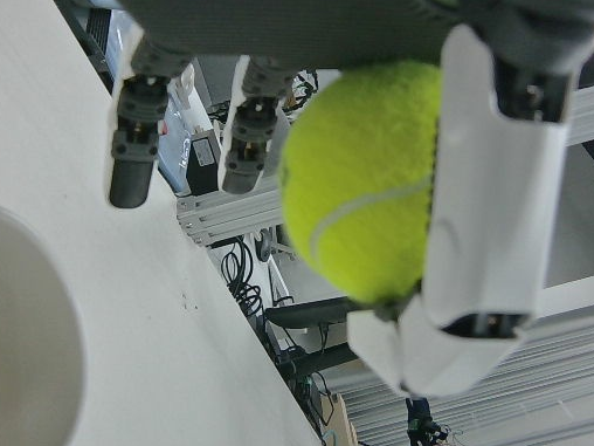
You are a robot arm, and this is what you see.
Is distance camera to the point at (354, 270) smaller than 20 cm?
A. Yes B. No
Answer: A
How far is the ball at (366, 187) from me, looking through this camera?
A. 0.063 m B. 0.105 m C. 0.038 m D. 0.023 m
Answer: B
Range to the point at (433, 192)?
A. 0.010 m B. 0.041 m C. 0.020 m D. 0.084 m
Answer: D
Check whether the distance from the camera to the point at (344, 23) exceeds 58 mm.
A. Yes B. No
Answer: A
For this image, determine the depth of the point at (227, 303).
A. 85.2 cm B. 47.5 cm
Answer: A
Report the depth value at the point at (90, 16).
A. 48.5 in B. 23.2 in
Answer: B
